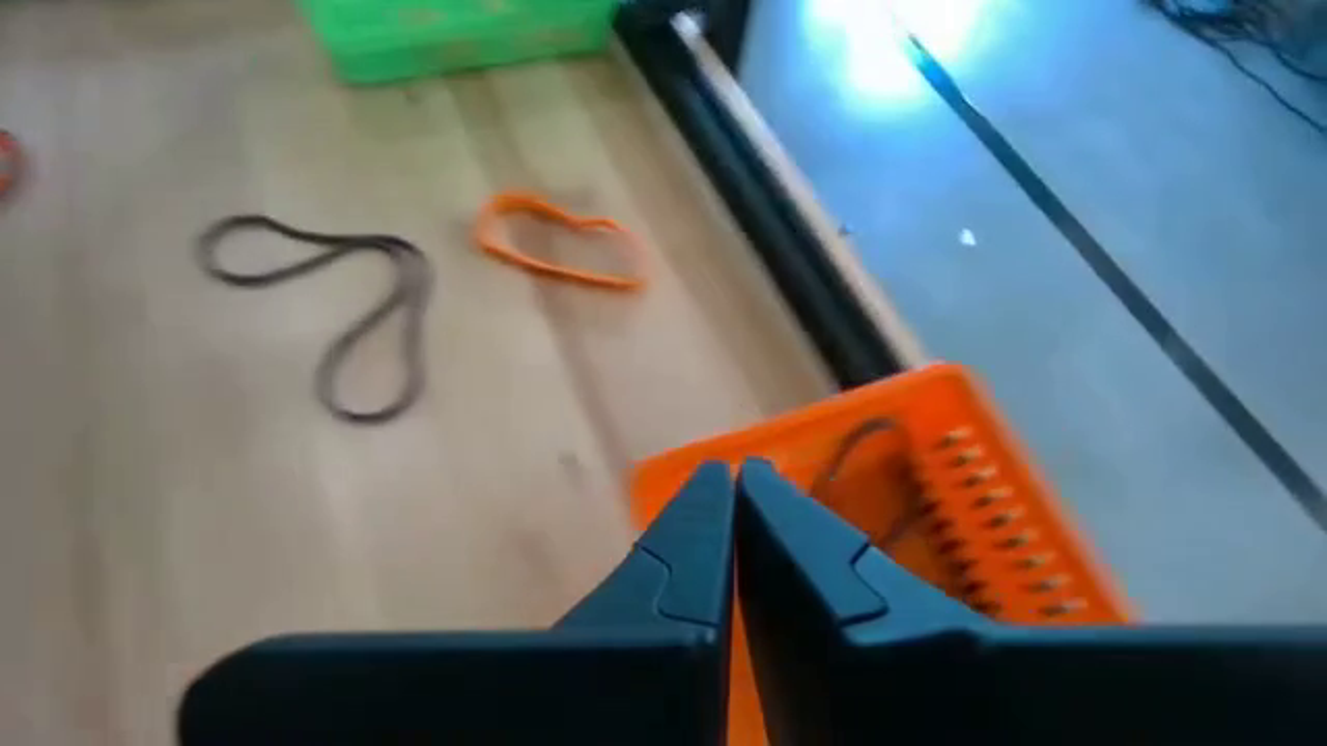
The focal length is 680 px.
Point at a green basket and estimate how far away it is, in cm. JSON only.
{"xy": [394, 40], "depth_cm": 29.3}
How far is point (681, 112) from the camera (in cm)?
31.9
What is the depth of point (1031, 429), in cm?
130.5
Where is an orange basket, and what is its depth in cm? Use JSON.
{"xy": [900, 452], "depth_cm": 22.5}
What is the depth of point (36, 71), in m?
0.290
